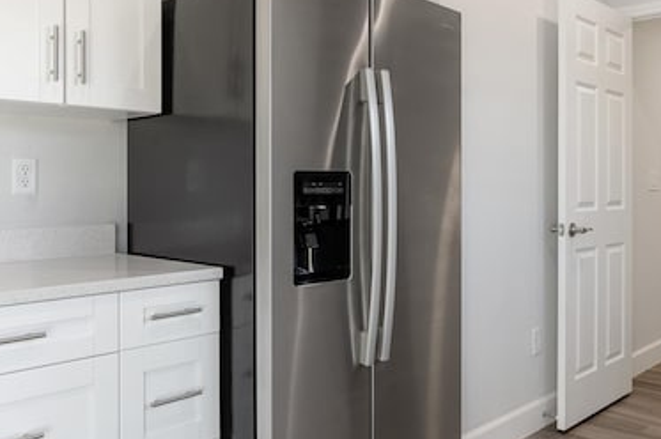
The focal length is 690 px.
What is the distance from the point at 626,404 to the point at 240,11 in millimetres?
2912

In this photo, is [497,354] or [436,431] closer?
[436,431]

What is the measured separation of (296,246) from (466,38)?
4.43ft

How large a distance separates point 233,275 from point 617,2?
9.60ft

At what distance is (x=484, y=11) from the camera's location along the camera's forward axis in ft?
9.49

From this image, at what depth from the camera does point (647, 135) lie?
4.28 m

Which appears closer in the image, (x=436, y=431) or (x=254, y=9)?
(x=254, y=9)

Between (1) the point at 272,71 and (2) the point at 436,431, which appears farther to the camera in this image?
(2) the point at 436,431

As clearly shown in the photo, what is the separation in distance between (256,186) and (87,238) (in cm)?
76

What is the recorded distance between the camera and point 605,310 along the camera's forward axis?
349 centimetres

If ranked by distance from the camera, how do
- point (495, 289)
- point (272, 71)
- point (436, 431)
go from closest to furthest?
point (272, 71), point (436, 431), point (495, 289)

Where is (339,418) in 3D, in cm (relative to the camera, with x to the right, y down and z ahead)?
(3, 59, 208)

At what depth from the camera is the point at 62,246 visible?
2.27m

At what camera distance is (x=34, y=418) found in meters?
1.65

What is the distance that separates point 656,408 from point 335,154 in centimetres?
253

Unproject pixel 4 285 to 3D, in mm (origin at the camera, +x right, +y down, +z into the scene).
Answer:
(-778, 157, 1664)

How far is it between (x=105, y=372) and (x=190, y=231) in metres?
0.52

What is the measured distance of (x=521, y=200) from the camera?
3.14 metres

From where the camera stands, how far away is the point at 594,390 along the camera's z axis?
11.1 feet

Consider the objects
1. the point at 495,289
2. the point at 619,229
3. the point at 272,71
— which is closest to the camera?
the point at 272,71

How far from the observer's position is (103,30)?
2025mm

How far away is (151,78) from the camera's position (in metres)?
2.15

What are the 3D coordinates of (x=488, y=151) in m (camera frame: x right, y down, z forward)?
(0.68, -0.29, 2.93)
